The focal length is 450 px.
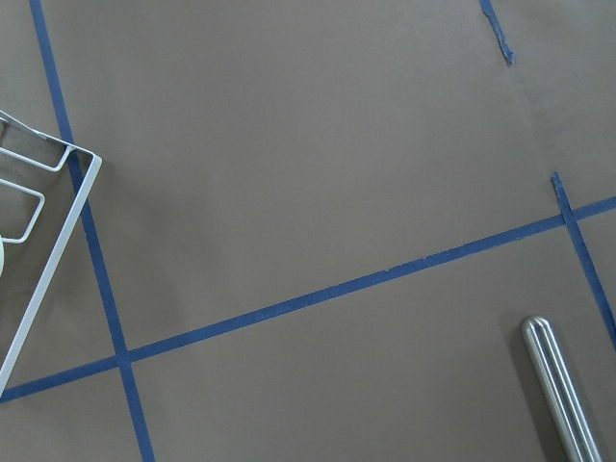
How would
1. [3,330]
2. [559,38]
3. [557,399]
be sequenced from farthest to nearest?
[559,38]
[3,330]
[557,399]

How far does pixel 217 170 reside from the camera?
0.396 meters

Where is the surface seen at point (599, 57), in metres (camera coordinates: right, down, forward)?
(0.267, -0.162, 0.409)

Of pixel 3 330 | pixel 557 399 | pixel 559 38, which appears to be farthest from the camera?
pixel 559 38

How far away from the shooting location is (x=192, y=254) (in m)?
0.387

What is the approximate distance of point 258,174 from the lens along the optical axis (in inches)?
15.57

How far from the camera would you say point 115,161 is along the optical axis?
1.303 feet

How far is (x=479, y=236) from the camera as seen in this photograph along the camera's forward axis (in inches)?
15.29

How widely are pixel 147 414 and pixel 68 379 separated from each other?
0.073m

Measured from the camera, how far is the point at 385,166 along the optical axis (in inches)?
15.61

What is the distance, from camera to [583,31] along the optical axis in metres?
0.413

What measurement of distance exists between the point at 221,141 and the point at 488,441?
340 millimetres

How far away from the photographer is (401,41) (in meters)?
0.411

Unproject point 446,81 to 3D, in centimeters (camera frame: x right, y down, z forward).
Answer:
(12.5, -13.8, 40.6)

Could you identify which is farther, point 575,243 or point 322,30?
point 322,30

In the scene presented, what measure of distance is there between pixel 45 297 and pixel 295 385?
0.741ft

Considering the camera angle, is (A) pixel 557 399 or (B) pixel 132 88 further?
(B) pixel 132 88

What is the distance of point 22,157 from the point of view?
0.358 m

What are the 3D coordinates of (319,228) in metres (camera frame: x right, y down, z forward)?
(0.009, -0.004, 0.389)

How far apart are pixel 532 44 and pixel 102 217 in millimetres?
418

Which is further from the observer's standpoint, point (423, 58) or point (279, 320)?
point (423, 58)

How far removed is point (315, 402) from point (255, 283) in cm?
11.1

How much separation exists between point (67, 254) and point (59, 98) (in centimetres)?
14.3
